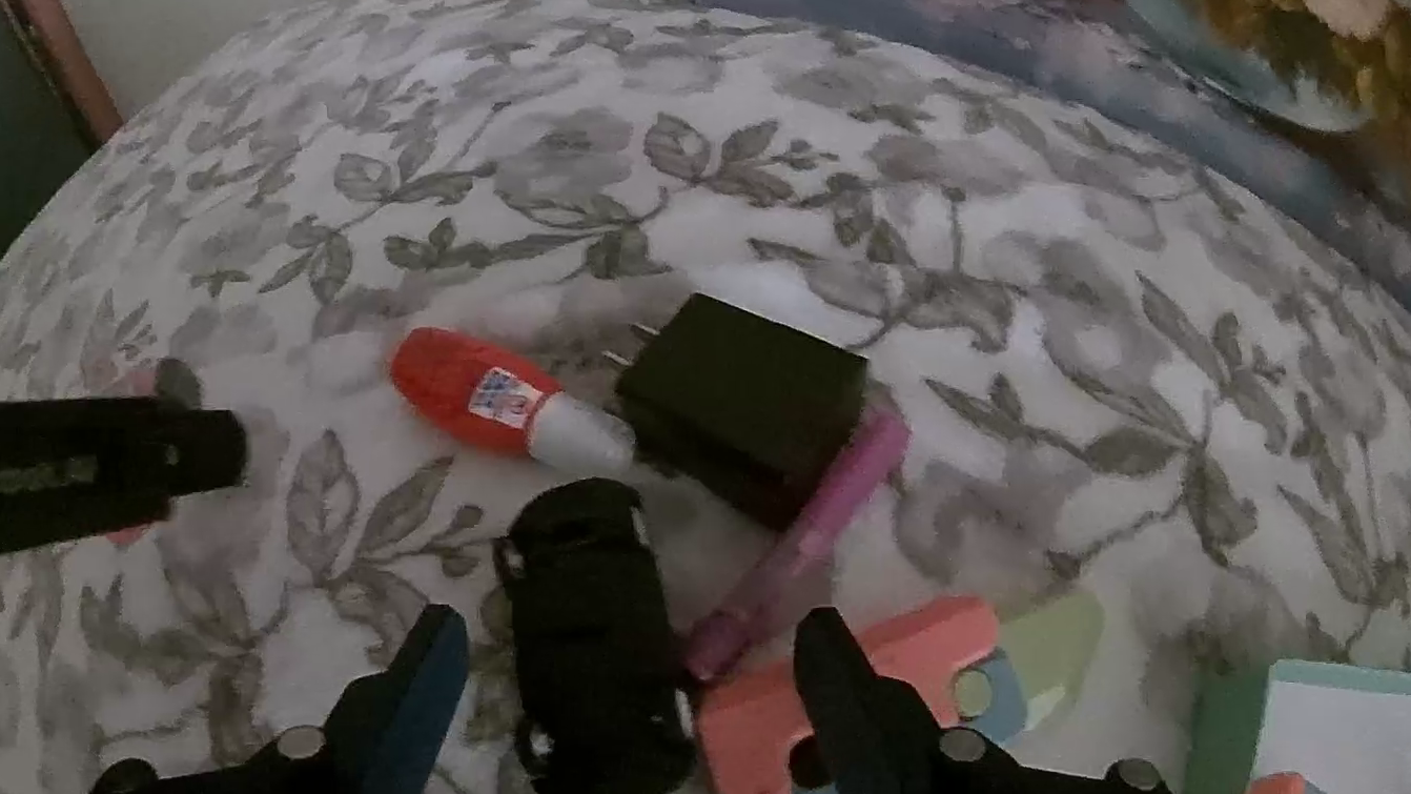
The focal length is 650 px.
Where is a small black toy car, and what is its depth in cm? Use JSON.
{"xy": [591, 680], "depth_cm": 11.7}
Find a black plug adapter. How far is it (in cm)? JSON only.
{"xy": [740, 409], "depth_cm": 14.6}
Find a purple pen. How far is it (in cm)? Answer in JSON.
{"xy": [802, 546], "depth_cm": 14.0}
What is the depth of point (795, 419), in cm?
14.1
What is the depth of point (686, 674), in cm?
12.4
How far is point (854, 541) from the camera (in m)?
0.153
